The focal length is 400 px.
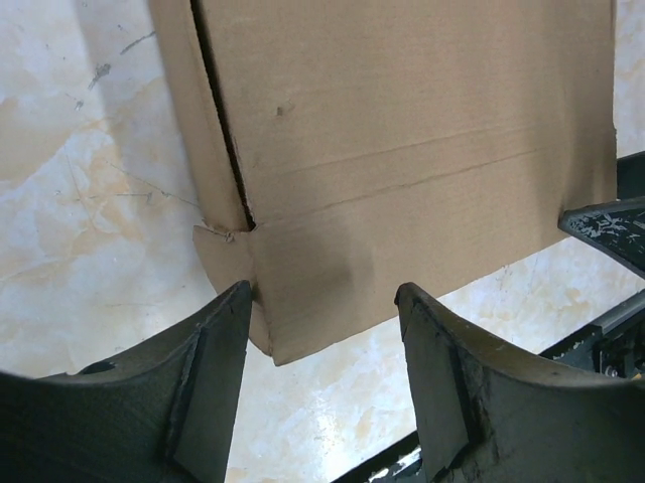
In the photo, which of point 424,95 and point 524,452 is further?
point 424,95

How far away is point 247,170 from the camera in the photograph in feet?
0.446

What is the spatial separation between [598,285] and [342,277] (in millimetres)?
370

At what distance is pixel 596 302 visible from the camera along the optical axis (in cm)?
40.8

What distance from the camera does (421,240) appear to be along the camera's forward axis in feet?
0.588

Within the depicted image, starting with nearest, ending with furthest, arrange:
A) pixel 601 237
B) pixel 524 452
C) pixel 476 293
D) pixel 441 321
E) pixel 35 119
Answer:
pixel 524 452 → pixel 441 321 → pixel 35 119 → pixel 601 237 → pixel 476 293

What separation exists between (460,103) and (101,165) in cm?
16.6

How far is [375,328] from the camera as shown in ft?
0.870

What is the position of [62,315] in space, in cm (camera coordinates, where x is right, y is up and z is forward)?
(-11.8, -3.3, 17.4)

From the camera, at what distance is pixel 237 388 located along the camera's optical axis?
12.7 cm

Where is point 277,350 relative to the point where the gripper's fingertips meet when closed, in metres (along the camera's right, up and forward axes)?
(-0.020, -0.022, 0.000)

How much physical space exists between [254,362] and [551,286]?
0.287 m

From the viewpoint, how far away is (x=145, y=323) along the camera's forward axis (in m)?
0.192

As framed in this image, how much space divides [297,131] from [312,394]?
6.77 inches

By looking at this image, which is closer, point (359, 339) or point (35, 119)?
point (35, 119)

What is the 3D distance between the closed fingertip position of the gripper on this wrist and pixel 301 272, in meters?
0.013

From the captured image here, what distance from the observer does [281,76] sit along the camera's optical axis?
139 mm

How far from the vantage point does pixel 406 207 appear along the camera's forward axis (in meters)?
0.173

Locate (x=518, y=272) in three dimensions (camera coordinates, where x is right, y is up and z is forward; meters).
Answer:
(0.163, -0.026, 0.335)

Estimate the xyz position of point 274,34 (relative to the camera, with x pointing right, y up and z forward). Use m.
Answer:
(-0.019, 0.073, 0.137)

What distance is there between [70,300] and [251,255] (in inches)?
3.83

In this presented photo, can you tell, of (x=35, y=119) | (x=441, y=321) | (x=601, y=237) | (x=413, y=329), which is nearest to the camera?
(x=441, y=321)

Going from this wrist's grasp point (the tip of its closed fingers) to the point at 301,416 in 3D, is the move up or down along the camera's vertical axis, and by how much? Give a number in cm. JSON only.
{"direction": "down", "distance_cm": 9.0}

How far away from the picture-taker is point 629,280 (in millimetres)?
438

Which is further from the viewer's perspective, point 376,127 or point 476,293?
point 476,293

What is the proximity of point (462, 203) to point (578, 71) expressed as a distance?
125mm

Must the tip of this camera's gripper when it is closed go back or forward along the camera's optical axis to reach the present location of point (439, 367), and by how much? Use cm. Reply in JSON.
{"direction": "back", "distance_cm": 5.2}
